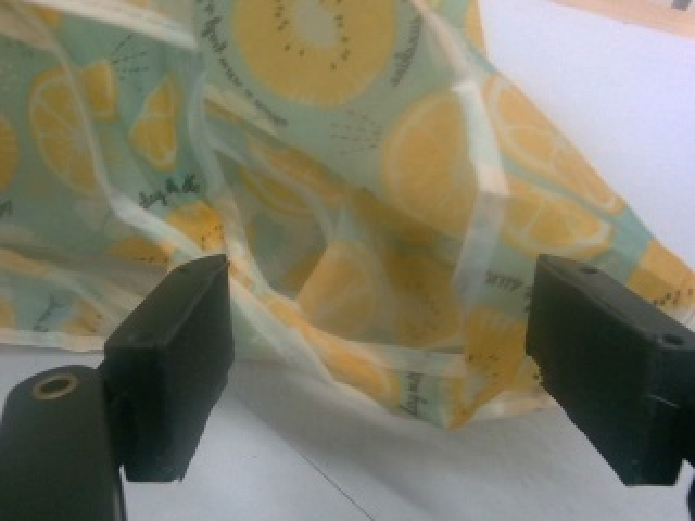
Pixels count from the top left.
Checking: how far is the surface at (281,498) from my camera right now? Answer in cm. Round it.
Approximately 17 cm.
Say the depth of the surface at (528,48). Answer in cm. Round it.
34 cm or so.
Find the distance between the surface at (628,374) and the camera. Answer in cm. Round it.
Looks like 7 cm.
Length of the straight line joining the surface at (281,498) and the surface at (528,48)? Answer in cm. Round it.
It's about 33 cm.
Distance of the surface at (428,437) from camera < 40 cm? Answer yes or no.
Yes.
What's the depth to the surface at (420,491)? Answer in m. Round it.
Roughly 0.17 m from the viewpoint.
